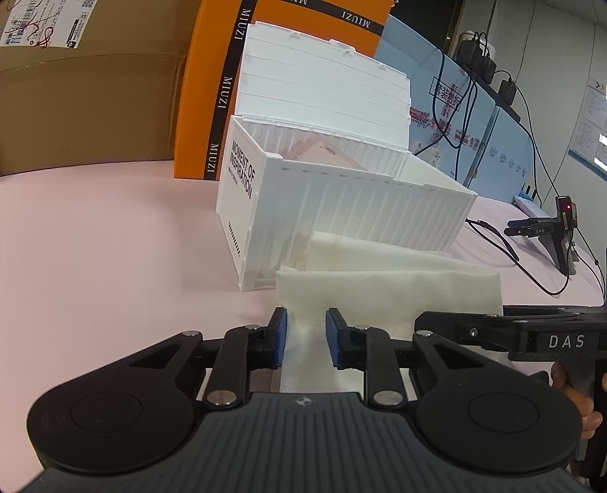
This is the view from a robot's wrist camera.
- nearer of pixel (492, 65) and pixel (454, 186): Pixel (454, 186).
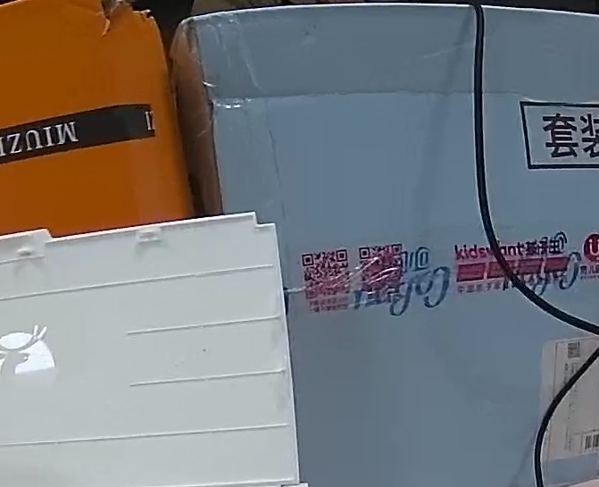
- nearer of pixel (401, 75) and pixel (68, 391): Pixel (68, 391).
